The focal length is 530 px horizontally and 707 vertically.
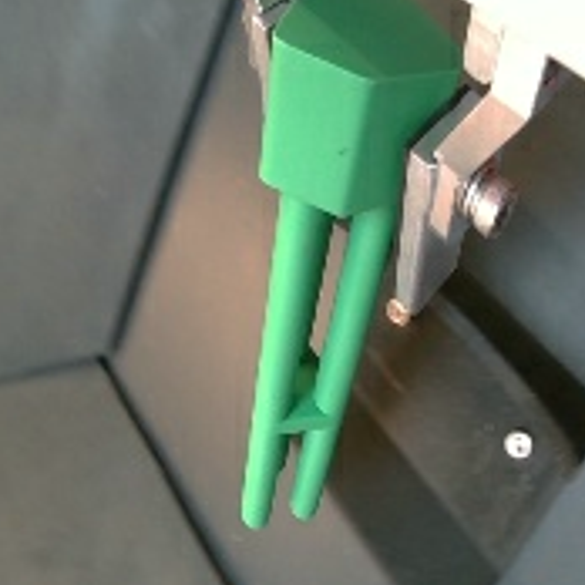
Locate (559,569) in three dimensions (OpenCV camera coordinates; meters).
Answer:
(0.124, 0.097, 0.230)

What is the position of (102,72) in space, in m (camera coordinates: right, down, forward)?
(-0.126, -0.110, 0.362)

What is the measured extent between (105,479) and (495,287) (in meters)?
0.30

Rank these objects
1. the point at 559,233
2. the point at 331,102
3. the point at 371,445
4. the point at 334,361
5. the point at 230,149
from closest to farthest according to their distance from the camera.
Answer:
the point at 331,102, the point at 334,361, the point at 559,233, the point at 371,445, the point at 230,149

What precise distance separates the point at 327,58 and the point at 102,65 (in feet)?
0.97

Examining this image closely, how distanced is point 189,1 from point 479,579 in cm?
30.6

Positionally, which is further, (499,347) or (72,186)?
(72,186)

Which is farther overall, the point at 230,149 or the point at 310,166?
the point at 230,149

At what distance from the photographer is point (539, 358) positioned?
22.0 centimetres

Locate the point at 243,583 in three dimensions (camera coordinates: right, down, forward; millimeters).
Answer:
(-33, 149, 355)

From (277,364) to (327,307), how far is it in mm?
155

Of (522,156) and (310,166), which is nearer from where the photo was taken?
(310,166)

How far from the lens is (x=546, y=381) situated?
0.20m

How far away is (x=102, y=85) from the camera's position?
0.36m

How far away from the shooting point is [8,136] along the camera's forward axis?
379mm

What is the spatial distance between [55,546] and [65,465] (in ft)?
0.15

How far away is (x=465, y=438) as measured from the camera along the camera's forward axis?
251 mm

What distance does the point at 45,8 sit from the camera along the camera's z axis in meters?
0.35

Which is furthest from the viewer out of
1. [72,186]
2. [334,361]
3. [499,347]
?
[72,186]

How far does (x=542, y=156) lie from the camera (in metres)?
0.23

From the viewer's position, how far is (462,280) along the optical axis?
0.792 feet

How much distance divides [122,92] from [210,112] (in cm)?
5.9

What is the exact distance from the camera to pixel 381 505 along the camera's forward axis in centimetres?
26.0
